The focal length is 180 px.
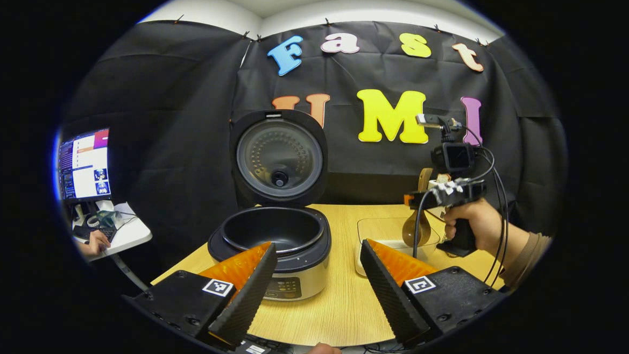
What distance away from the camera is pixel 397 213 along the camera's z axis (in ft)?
2.186

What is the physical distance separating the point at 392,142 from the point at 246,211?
672mm

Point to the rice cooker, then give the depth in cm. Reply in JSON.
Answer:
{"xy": [294, 263], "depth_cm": 20.0}

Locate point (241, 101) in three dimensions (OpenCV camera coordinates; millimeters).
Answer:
(-442, -514, 878)

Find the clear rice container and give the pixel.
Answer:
(390, 235)

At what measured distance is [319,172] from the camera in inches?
14.69

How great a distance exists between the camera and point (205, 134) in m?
0.770

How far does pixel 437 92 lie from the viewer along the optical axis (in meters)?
0.568

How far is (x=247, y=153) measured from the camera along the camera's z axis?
355 millimetres

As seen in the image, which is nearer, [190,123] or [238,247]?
[238,247]

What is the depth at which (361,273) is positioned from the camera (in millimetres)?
301

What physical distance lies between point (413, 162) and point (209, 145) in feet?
3.411

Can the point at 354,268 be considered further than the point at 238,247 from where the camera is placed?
Yes

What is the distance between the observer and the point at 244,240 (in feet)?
1.072

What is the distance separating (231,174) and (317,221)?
787 millimetres

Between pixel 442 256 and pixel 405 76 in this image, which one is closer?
pixel 442 256

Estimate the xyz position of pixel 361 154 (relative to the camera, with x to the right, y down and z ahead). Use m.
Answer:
(0.218, -0.117, 0.764)

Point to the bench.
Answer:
[343,305]

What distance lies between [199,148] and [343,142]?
0.751 metres

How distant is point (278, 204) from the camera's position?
393mm
